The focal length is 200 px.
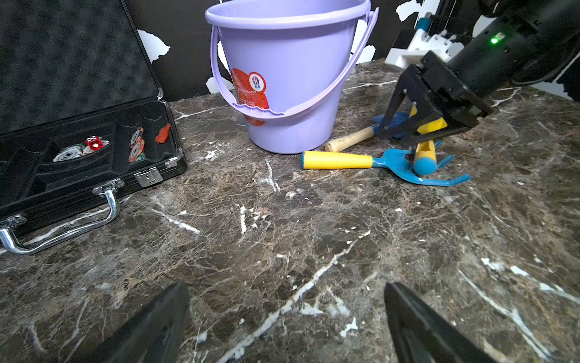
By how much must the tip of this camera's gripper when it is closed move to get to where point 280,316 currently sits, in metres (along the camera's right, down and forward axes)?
(-0.004, 0.068, 0.087)

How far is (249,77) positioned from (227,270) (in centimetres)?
21.0

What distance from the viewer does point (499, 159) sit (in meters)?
0.30

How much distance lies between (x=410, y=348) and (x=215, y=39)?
1.199ft

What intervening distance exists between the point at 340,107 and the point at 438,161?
0.21 metres

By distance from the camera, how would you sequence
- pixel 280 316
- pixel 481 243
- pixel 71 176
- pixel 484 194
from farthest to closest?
1. pixel 71 176
2. pixel 484 194
3. pixel 481 243
4. pixel 280 316

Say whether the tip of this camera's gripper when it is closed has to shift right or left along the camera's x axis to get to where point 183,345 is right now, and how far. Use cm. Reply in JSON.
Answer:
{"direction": "left", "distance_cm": 8.6}

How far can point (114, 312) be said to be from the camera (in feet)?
0.62

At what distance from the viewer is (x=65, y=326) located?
0.607ft

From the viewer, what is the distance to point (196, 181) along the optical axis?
11.98 inches

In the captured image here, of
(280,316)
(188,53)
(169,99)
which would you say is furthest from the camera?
(169,99)

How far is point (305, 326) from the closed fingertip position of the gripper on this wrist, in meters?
0.11

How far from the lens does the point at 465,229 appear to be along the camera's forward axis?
0.757 feet

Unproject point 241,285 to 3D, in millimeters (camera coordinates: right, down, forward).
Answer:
(-43, 102, 203)

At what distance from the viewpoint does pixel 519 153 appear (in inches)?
12.30

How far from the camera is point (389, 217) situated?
0.811 feet

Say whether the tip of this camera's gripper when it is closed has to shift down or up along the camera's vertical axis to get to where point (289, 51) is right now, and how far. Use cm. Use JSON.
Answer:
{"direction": "up", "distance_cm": 17.4}

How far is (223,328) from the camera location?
0.18 m

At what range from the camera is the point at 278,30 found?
0.20 m

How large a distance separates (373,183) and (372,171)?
2.3 cm

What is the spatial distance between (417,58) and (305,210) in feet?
0.80

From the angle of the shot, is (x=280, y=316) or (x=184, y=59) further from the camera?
(x=184, y=59)

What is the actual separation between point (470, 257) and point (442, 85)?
0.560 ft

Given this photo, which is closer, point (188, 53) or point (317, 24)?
point (317, 24)

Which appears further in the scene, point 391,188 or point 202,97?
point 202,97

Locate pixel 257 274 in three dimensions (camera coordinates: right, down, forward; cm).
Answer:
(-2.8, 9.5, 20.8)

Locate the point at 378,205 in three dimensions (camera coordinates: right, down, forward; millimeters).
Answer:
(119, 36, 259)
